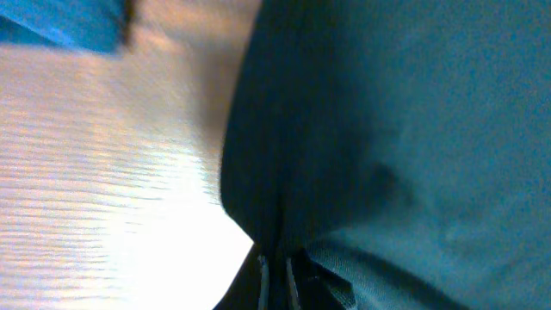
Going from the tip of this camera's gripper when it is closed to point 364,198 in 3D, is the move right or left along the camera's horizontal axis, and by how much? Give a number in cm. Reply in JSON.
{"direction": "right", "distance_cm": 4.9}

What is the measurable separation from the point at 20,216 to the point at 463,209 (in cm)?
23.8

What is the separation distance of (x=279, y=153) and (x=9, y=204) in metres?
0.138

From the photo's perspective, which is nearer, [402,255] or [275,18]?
[275,18]

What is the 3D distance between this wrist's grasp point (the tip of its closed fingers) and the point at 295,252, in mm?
15

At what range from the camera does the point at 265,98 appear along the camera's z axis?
0.143m

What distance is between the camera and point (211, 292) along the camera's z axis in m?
0.155

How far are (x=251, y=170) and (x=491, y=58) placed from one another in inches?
5.52

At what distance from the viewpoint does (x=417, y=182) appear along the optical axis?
0.512 ft

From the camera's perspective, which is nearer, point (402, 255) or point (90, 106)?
point (90, 106)

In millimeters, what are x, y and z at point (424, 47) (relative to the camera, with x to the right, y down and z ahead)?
(76, -56, 143)

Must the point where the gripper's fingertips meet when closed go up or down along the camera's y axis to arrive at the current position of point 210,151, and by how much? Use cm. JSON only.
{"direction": "up", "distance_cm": 3.5}

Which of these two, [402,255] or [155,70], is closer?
[155,70]

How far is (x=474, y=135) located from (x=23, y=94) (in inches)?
9.22

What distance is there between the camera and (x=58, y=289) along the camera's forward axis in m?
0.146

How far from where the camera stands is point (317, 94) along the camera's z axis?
145 millimetres

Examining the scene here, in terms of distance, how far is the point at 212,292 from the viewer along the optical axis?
155 millimetres

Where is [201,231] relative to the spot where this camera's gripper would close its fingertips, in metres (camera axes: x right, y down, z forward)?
(-0.040, 0.007, 0.054)

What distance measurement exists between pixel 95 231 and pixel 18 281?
47mm

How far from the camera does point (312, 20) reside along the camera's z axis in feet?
0.447

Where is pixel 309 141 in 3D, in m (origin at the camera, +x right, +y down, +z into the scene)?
(0.017, -0.007, 0.149)

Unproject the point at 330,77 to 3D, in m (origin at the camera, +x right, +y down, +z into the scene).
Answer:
(0.027, -0.040, 0.144)

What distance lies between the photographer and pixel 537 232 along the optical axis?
0.541 feet

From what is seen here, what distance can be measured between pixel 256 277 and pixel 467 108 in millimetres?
149

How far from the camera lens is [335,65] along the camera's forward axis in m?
0.142
